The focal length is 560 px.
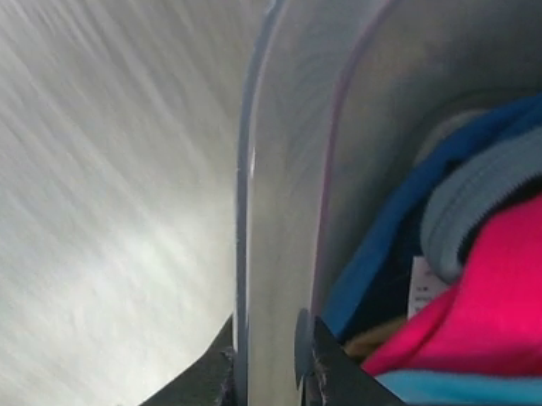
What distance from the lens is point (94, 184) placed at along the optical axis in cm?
18.2

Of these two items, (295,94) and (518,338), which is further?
(295,94)

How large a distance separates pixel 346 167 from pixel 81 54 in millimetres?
83

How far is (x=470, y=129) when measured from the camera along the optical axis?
16.0cm

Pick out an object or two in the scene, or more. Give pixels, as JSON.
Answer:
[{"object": "bin wall", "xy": [276, 184]}]

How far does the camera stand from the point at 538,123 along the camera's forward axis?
0.497 feet

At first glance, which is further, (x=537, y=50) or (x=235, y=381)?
(x=537, y=50)

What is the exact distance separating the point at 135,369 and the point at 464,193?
14.8 centimetres

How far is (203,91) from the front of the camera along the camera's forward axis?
0.172 m

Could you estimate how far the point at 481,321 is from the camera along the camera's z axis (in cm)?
13.1

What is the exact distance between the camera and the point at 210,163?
183mm

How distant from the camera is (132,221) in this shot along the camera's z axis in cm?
19.0

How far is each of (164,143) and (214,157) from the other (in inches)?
0.64

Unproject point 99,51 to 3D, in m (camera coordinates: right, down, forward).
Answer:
(-0.048, -0.043, 0.163)

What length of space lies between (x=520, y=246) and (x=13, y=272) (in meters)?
0.163

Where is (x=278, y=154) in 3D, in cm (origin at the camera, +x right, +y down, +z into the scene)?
(0.2, -1.4, 16.5)

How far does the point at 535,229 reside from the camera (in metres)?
0.128

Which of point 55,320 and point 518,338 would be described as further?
point 55,320
